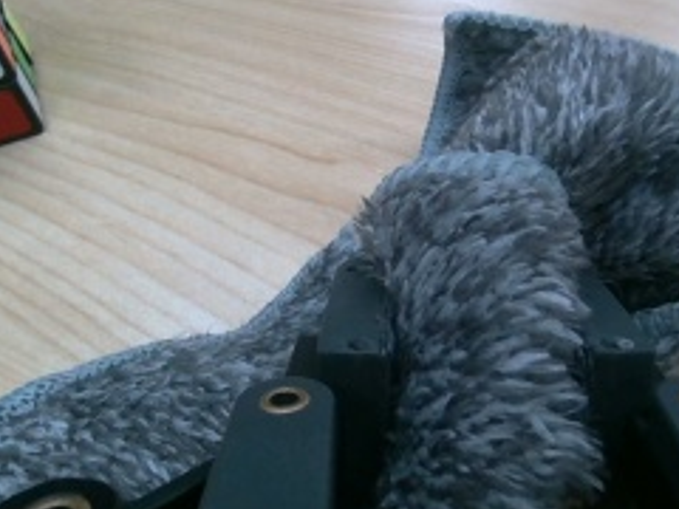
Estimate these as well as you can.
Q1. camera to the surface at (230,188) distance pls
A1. 17.8 centimeters

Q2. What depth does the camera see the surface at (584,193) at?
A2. 9.3 centimeters

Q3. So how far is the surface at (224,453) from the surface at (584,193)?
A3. 6.5 centimeters

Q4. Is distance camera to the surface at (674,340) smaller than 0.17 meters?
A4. yes

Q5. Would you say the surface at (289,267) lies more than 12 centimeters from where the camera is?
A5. yes

